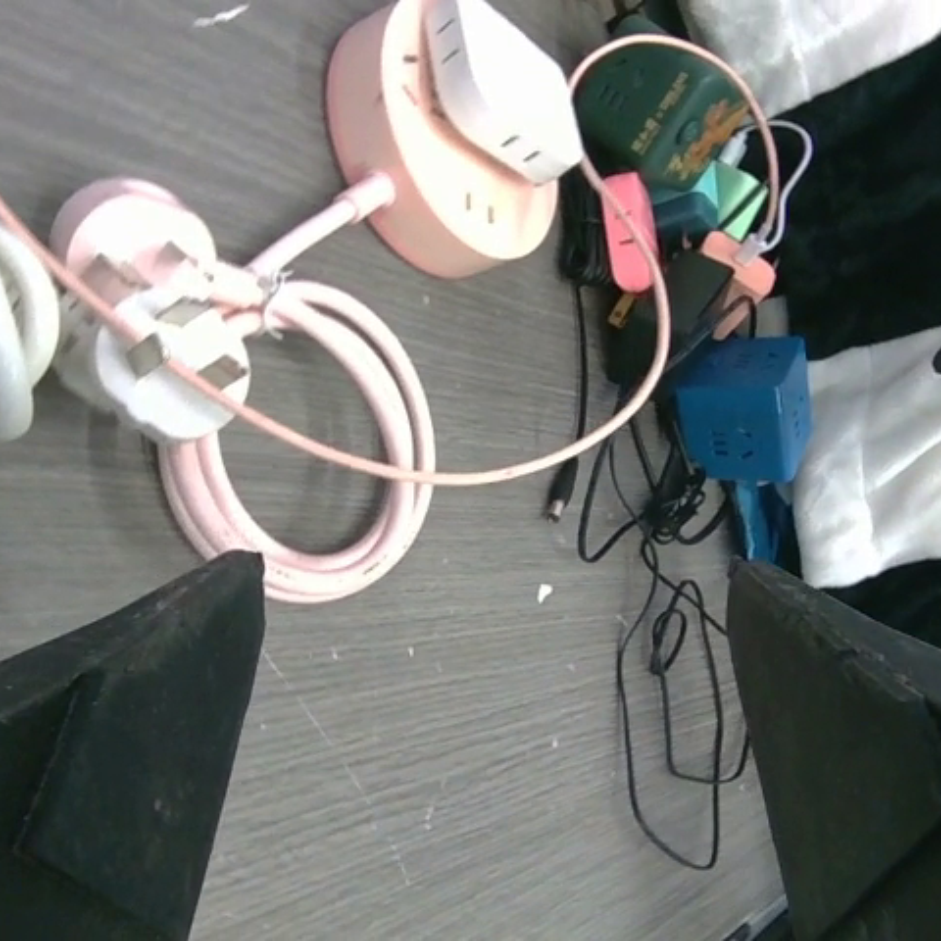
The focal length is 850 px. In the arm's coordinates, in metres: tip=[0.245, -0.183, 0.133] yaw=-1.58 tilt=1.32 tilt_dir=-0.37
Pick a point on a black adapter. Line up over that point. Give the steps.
Black adapter: at (694, 275)
Where the gripper would land: (128, 616)
Gap right in the picture: about 0.240 m
Gap up in the picture: about 0.182 m
Picture right, in the arm's axes = (cos(yaw), sin(yaw)) = (cos(-1.58), sin(-1.58)) = (-0.009, -1.000)
Picture up, in the arm's axes = (-sin(yaw), cos(yaw)) = (1.000, -0.009)
Move = gap right * picture right + gap up * picture up = 0.240 * (-0.009, -1.000) + 0.182 * (1.000, -0.009) = (0.180, -0.242) m
Target = tip + move = (0.245, -0.183) + (0.180, -0.242) = (0.425, -0.425) m
Length of the move = sqrt(0.180^2 + (-0.242)^2) = 0.302 m
Lined up to begin with (within 0.02 m)? 0.302 >= 0.02, so no
